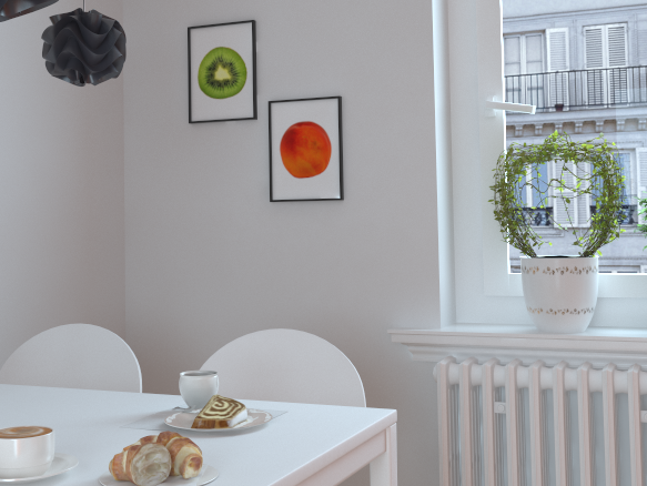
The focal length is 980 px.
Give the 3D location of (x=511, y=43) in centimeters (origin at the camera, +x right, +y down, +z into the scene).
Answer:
(58, -61, 300)

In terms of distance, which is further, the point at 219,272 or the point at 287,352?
the point at 219,272

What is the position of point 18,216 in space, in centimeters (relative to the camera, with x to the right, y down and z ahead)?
(-89, -8, 283)

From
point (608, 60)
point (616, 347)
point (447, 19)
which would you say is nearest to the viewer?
point (616, 347)

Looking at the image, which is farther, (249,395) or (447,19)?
(447,19)

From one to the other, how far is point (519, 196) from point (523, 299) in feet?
1.11

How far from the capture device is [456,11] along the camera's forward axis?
10.1ft

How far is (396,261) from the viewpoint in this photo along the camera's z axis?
117 inches

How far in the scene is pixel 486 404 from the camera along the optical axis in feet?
9.03

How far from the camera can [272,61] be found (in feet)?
10.2

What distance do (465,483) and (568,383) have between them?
1.30 ft

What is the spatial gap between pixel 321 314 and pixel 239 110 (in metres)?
0.71

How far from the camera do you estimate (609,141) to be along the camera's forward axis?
2.90 m

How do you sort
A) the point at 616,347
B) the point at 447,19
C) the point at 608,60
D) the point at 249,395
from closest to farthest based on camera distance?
the point at 249,395
the point at 616,347
the point at 608,60
the point at 447,19

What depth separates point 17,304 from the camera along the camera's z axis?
2.83m

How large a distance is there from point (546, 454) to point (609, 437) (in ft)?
0.77

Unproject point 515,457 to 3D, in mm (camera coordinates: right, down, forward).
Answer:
(518, 577, 2734)

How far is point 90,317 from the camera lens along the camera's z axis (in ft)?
10.4

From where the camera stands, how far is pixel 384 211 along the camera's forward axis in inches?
118

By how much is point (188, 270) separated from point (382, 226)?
0.69m

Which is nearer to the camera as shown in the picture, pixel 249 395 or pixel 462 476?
pixel 249 395

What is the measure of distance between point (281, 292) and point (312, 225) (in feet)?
0.78

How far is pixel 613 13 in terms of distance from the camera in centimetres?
289
